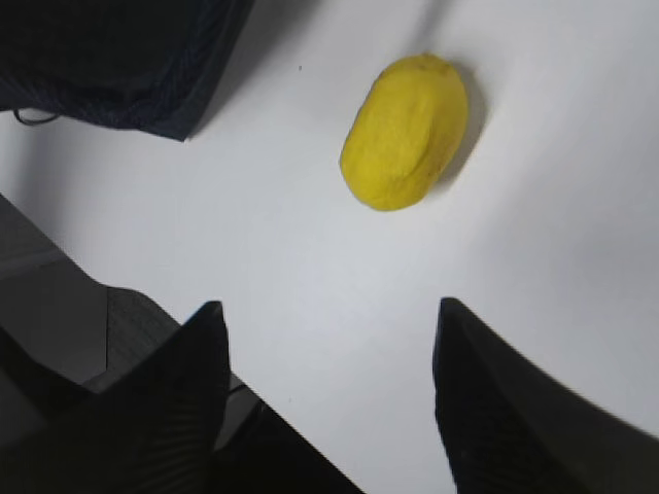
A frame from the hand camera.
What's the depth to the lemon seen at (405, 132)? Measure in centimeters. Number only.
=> 20.3
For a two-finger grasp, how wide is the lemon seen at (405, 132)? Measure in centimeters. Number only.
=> 4.6
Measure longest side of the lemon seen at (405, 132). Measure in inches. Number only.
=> 2.7
